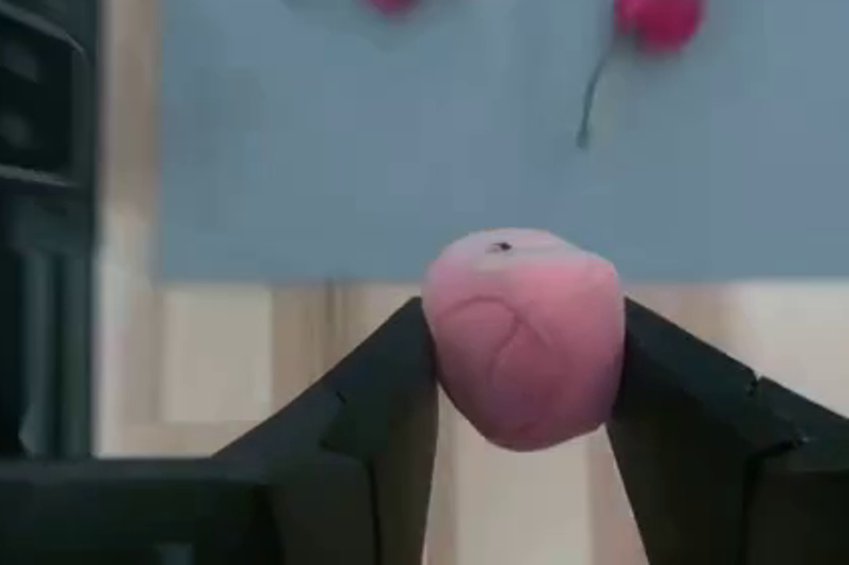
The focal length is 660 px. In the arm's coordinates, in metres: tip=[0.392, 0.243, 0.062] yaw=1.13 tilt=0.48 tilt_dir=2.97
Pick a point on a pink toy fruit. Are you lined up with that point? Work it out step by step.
Pink toy fruit: pixel (526, 334)
Spot straight below the gripper: (517, 317)
Error right in the picture ≈ 0.001 m
Error up in the picture ≈ 0.000 m
Picture right, in the arm's axes = (cos(yaw), sin(yaw)) = (cos(1.13), sin(1.13)) = (0.427, 0.904)
Picture up, in the arm's axes = (-sin(yaw), cos(yaw)) = (-0.904, 0.427)
Move = error right × picture right + error up × picture up = 0.001 × (0.427, 0.904) + 0.000 × (-0.904, 0.427) = (0.000, 0.001) m
New position = tip + move = (0.392, 0.243) + (0.000, 0.001) = (0.392, 0.244) m
Distance to move = √(0.000² + 0.001²) = 0.001 m
Lined up (within 0.02 m)? 0.001 < 0.02, so yes
